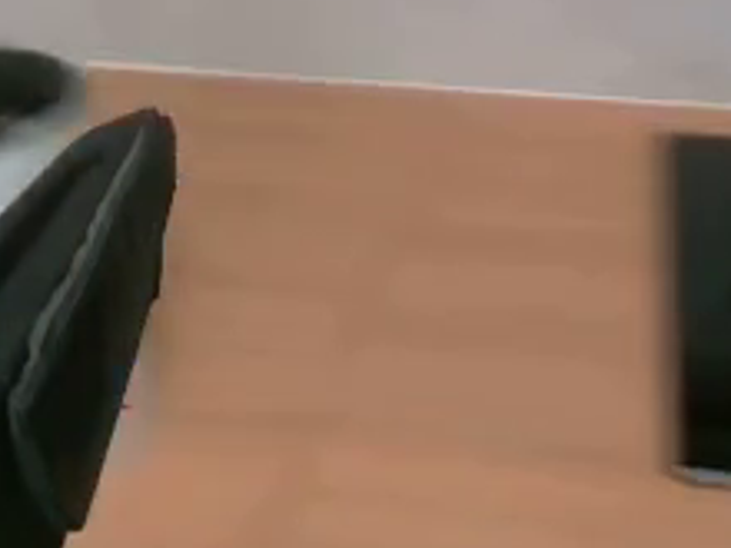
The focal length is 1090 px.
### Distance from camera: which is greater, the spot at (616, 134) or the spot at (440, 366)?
the spot at (616, 134)

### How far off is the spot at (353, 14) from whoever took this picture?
39.1 inches

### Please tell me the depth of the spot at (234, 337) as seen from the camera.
26.6 inches

